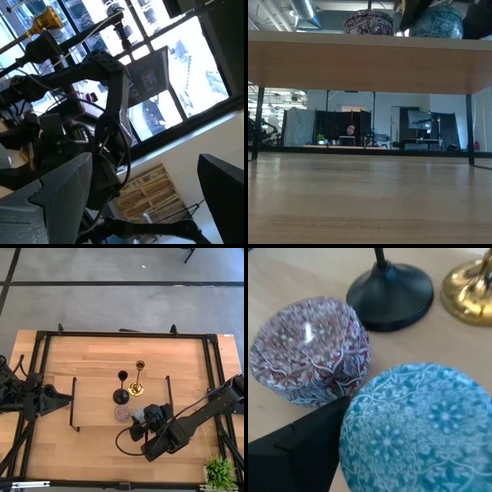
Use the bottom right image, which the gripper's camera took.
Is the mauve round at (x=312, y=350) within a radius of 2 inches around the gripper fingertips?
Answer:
no
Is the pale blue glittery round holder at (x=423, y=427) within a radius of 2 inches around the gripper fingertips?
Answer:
yes
